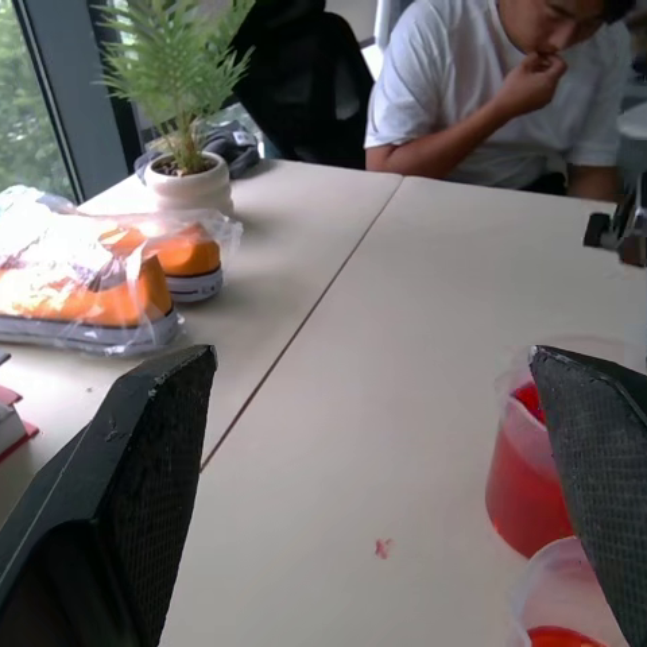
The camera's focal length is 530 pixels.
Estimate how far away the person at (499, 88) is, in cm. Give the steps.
Physical size: about 45.3 cm
Edge pixels: (379, 77), (620, 101)
Size in pixels = sqrt((620 - 379)^2 + (101 - 77)^2) = 242 px
Depth = focal length * physical size / size in pixels = 530 * 45.3 / 242 = 99.2 cm
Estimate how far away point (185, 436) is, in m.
0.08
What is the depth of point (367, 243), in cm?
60.0
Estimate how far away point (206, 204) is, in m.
0.59
